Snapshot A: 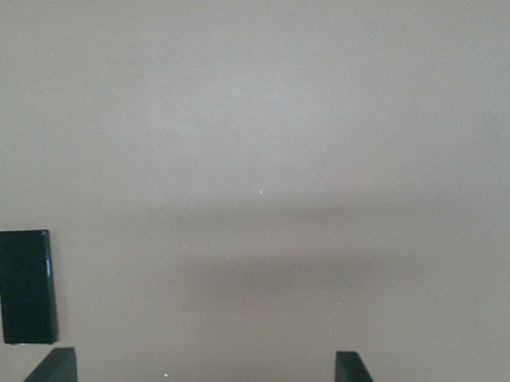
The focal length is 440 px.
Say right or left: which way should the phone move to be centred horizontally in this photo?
right
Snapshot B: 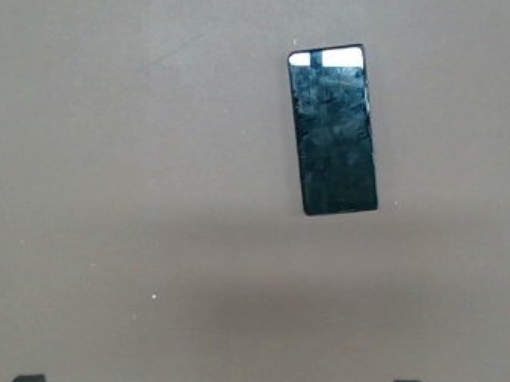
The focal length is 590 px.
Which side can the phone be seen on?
right
